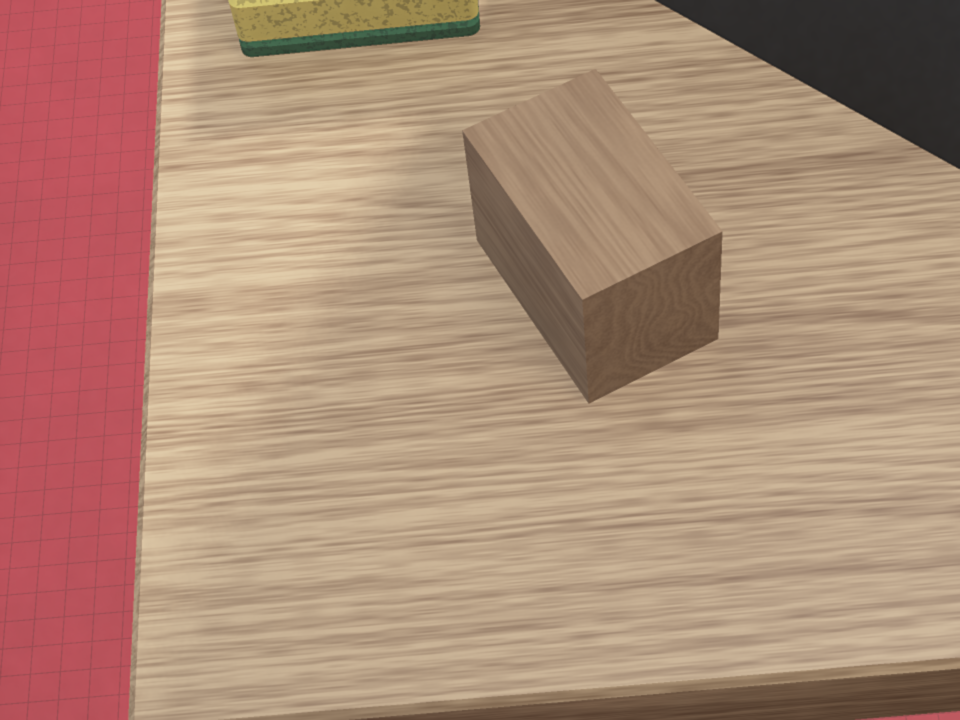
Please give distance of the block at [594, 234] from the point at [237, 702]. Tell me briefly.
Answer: My estimate is 5.7 in.
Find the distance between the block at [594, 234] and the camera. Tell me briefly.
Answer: Maybe 19.5 in.
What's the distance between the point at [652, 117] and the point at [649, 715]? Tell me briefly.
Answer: 7.1 in or so.
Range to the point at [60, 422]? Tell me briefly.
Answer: Approximately 54.5 in.
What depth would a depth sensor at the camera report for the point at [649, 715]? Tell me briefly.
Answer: That's 19.3 in.
